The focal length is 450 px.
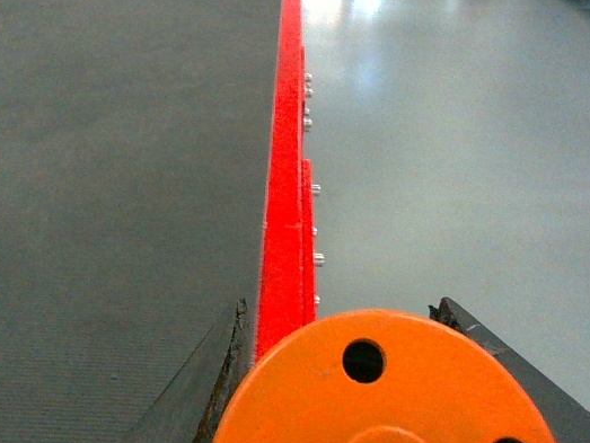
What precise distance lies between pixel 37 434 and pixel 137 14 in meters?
0.66

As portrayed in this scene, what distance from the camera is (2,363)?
0.26 metres

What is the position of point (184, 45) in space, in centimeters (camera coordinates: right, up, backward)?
(-15.2, 24.1, -62.3)

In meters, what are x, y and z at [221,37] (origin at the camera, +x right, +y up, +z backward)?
(-0.105, 0.260, -0.646)

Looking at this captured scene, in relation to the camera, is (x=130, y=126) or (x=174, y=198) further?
(x=130, y=126)

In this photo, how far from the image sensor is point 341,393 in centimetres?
6.2

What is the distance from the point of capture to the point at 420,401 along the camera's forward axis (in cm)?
6.1

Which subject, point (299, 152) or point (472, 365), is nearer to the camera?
point (472, 365)

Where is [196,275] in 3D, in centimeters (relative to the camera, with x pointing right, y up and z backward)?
(-7.0, -3.9, -31.6)

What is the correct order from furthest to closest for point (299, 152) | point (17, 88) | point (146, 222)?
point (17, 88) > point (299, 152) > point (146, 222)

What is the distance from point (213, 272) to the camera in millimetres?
318

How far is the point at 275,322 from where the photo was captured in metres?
0.29

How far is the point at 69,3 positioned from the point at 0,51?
0.633 ft

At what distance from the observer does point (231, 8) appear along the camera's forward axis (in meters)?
0.73

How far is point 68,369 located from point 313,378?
0.817 feet

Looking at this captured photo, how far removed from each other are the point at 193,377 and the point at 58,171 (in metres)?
0.39

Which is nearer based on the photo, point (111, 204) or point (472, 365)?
point (472, 365)

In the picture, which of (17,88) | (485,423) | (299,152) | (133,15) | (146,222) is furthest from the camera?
(133,15)

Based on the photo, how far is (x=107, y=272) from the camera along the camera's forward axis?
1.033 ft

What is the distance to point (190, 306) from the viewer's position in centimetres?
29.6

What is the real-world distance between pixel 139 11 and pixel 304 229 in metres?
0.55

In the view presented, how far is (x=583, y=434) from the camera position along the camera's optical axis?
6.1 cm

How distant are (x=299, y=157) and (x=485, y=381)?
1.187 ft
